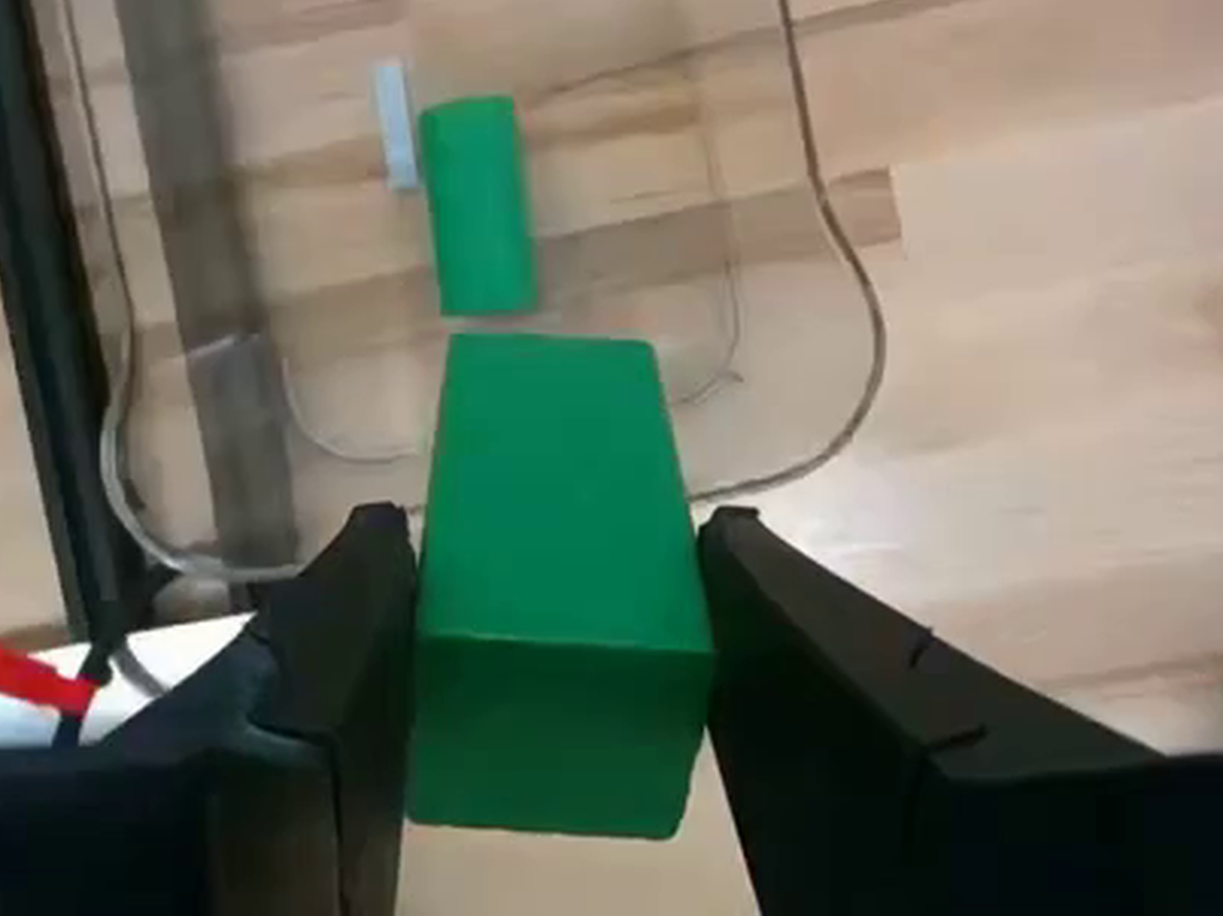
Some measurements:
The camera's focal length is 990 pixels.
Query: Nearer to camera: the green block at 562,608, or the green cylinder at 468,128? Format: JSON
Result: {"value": "green block"}
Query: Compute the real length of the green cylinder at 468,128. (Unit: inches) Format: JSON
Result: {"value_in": 2.3}
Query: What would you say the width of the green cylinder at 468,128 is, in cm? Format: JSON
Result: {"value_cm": 2.7}
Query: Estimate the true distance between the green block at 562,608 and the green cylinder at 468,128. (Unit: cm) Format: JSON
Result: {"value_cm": 20.3}
